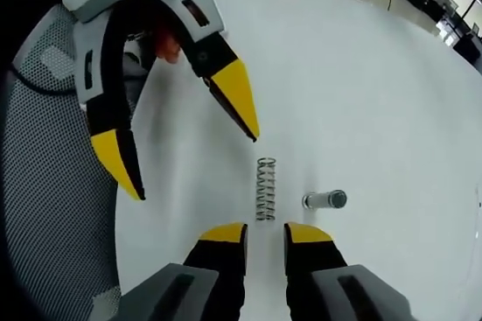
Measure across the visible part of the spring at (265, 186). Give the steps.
Physical span ≈ 5.4 cm
Opposite edges: (265, 220), (266, 158)
Span in pixels = √((266 - 265)² + (220 - 158)²) = 62 px
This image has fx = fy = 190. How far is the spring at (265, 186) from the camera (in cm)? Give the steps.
Distance from the camera = focal length × physical span / span in pixels = 190 × 5.4 / 62 = 16.5 cm
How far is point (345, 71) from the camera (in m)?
0.205
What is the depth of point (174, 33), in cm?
9.7
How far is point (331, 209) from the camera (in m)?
0.150
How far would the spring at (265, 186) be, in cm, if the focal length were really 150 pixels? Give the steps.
Distance from the camera = focal length × physical span / span in pixels = 150 × 5.4 / 62 = 13.1 cm
